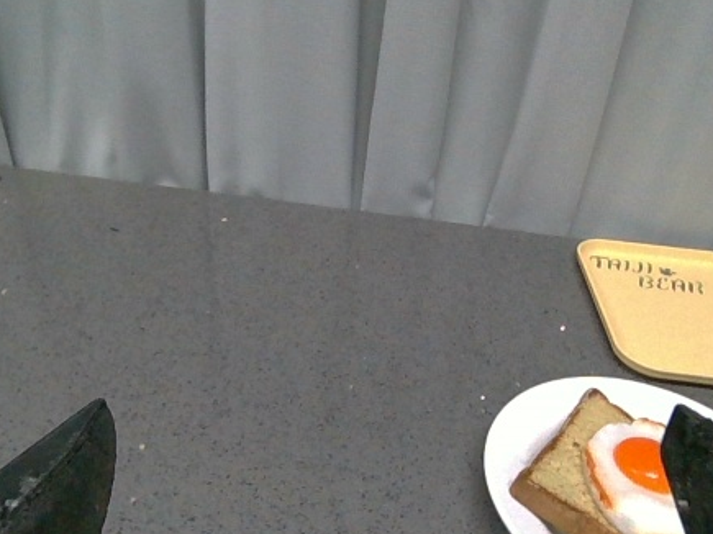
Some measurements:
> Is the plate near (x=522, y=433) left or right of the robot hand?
Right for the plate near (x=522, y=433).
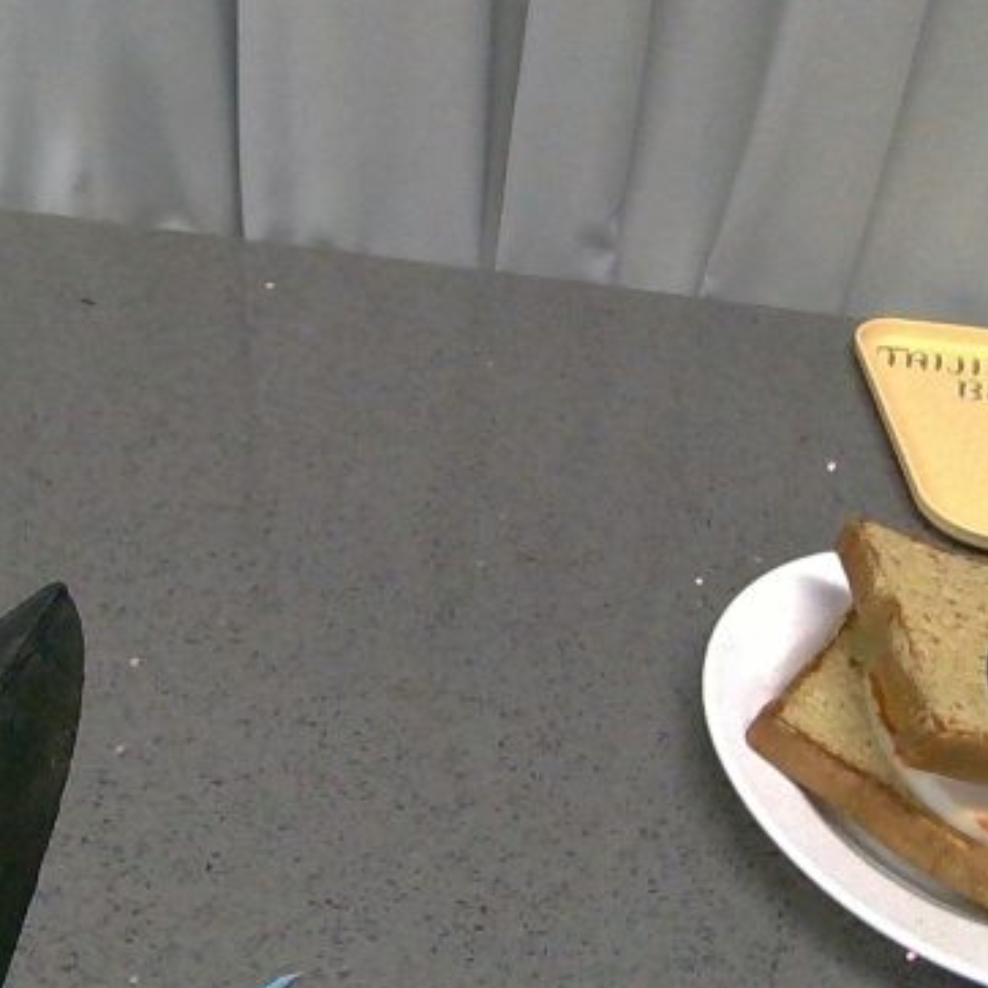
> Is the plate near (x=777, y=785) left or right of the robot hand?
Right for the plate near (x=777, y=785).
